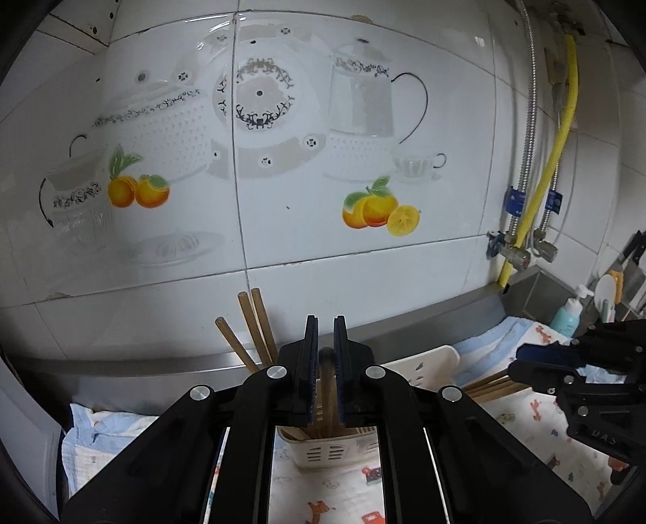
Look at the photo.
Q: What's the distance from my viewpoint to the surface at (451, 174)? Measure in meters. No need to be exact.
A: It's roughly 0.27 m from the lens.
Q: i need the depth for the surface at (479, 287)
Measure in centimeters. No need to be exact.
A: Its depth is about 40 cm.
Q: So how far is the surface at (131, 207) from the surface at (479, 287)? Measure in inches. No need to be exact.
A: About 21 in.
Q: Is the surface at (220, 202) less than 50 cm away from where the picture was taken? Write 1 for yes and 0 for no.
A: 1
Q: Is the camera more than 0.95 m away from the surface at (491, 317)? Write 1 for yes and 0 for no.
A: 0
